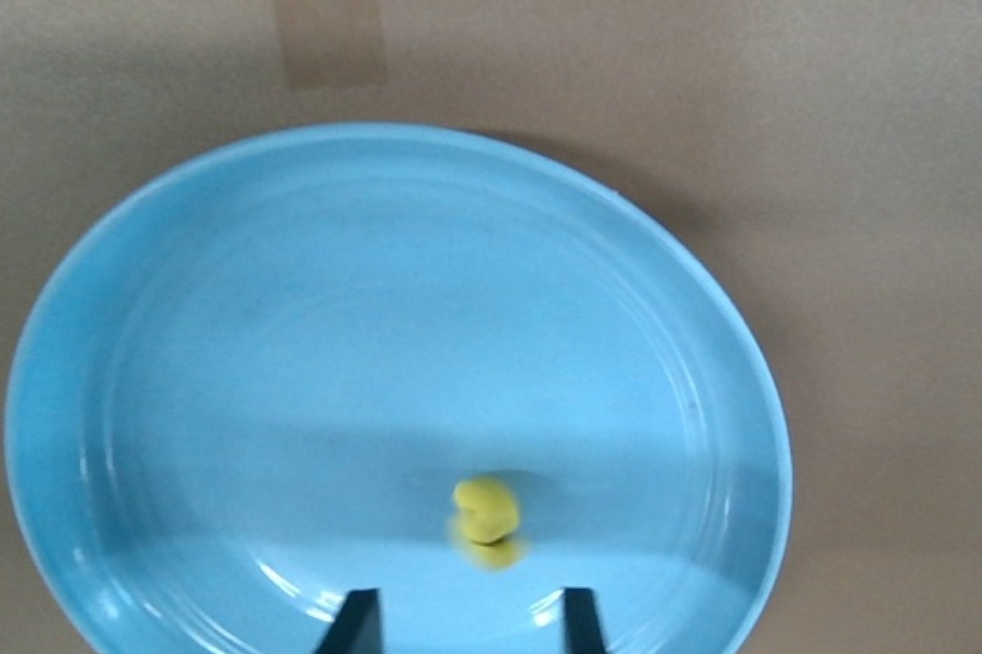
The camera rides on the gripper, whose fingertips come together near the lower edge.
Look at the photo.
camera view, up or down, to get the fingers pointed at the blue plate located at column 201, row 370
Answer:
up
whats the distance gripper tips -> the small yellow foam letter
Use mm.
Answer:
37 millimeters
In which direction and by how much should the end effector translate sideways to align with the blue plate? Use mm.
Answer:
72 millimeters left
What forward advance puts the fingertips level with the blue plate? Use mm.
Answer:
24 millimeters
